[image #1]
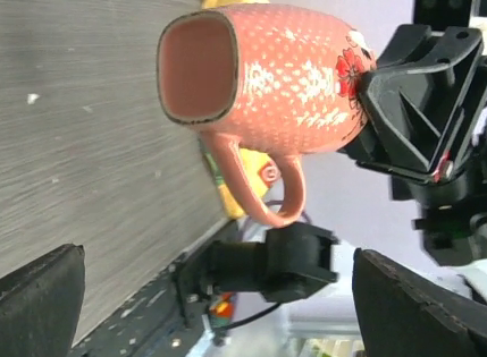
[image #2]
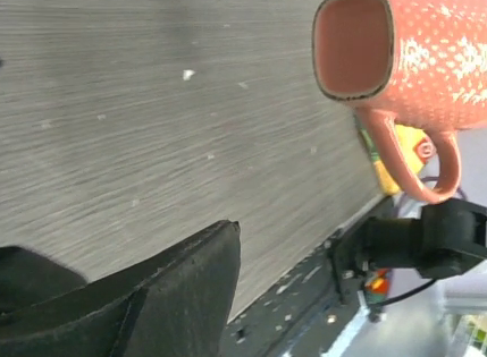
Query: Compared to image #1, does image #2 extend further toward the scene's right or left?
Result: left
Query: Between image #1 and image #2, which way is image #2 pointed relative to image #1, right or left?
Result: left
